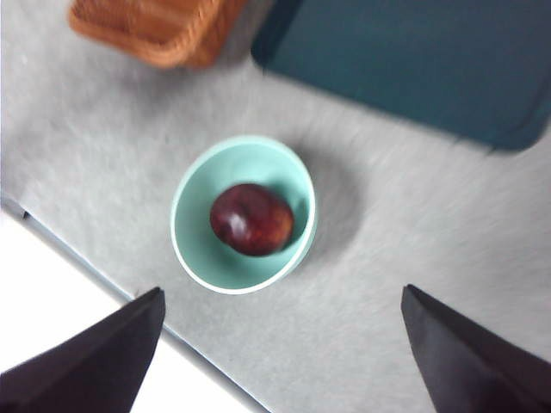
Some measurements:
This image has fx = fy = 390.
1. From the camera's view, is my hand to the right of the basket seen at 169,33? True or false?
true
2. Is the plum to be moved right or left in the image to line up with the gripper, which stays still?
right
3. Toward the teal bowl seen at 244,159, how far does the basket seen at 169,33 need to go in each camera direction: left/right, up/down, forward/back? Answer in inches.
right by 3.6 inches, down by 5.9 inches, back by 3.9 inches
